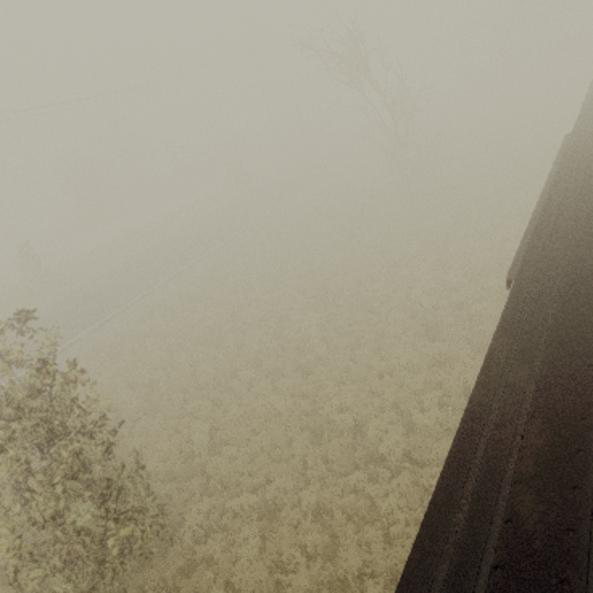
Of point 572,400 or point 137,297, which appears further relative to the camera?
point 137,297

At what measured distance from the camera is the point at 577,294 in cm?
537

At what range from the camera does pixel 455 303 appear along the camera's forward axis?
17.3m

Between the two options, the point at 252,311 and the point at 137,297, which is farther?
the point at 137,297

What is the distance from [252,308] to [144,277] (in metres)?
11.0

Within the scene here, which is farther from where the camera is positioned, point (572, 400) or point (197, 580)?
point (197, 580)

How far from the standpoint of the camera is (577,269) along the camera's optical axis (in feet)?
19.2

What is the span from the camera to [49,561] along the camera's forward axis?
8.45m

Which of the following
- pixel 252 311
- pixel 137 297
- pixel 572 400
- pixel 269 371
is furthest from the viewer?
pixel 137 297

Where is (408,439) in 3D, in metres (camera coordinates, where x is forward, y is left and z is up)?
(11.37, -2.40, -3.08)

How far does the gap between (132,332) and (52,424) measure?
43.5ft

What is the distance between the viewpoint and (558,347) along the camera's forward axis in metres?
4.68

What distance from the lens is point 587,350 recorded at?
448cm

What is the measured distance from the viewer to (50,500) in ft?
24.1

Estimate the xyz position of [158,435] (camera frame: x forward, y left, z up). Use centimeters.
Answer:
(1446, 392, -391)

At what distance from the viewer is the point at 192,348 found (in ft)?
61.9

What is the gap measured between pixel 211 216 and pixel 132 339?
19.1 metres

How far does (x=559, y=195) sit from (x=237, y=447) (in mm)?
9231

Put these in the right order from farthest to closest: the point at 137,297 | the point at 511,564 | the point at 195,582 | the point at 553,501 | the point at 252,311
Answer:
the point at 137,297, the point at 252,311, the point at 195,582, the point at 553,501, the point at 511,564

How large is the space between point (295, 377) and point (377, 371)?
2385mm

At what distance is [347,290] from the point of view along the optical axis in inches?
756
